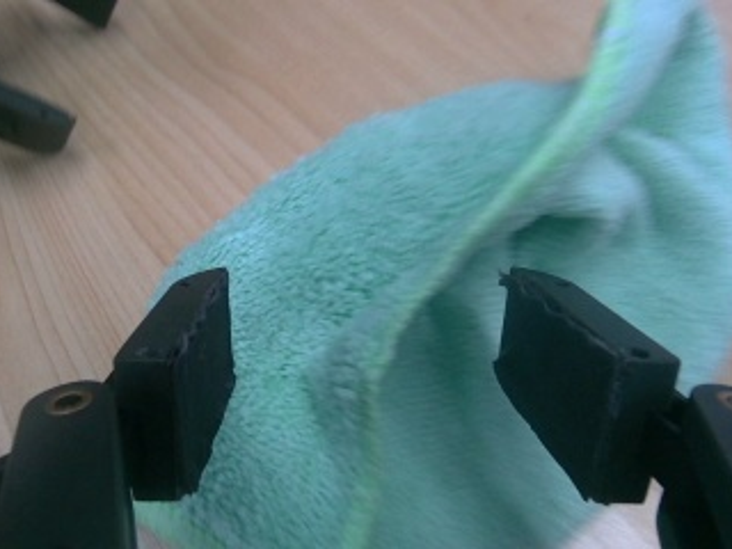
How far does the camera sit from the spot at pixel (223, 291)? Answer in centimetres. The depth is 9 cm.
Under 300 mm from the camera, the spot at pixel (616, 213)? yes
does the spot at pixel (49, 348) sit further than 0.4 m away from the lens no
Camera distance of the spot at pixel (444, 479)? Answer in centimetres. Estimated at 12 cm.
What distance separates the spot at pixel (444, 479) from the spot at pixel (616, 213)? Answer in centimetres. It's about 9 cm.
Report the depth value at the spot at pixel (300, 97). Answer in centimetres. Roughly 21 cm from the viewpoint.
